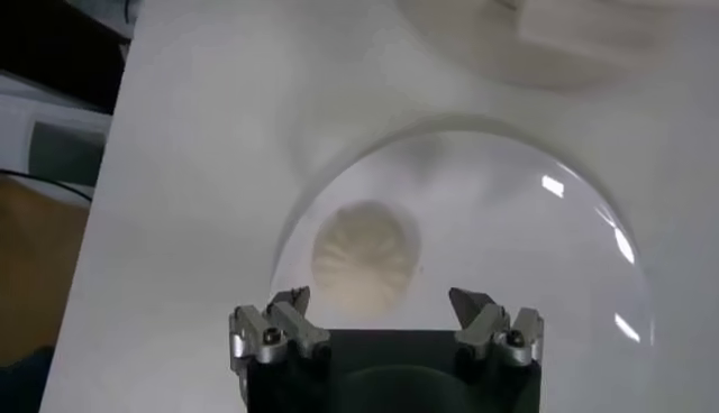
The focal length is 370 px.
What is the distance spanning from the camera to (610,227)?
0.317 meters

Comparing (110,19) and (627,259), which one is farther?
(110,19)

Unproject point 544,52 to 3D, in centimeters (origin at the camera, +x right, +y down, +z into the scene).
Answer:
(17.0, -14.6, 34.3)

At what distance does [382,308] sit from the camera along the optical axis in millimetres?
277

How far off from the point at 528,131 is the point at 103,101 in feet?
2.705

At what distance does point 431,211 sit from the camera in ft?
1.049

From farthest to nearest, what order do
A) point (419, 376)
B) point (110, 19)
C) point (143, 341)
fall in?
point (110, 19) > point (143, 341) > point (419, 376)

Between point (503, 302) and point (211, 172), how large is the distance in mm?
280

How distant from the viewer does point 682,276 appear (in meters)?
0.333

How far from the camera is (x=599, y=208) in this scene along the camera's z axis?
316mm

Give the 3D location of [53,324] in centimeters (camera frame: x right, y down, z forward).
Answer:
(-79.3, 29.8, 93.1)

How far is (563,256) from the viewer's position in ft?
1.057

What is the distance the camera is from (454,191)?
31.9 centimetres

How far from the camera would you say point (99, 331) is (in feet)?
1.008

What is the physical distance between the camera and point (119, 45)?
0.770m

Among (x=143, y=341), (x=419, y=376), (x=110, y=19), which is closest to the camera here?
(x=419, y=376)

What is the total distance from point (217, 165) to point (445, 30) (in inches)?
9.52

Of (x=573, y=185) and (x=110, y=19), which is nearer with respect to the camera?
(x=573, y=185)

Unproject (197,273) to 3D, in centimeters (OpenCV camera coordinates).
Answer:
(-14.3, 5.6, 31.5)

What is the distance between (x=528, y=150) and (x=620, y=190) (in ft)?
0.343

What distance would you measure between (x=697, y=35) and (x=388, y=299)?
0.388 metres

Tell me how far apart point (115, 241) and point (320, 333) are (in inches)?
9.90
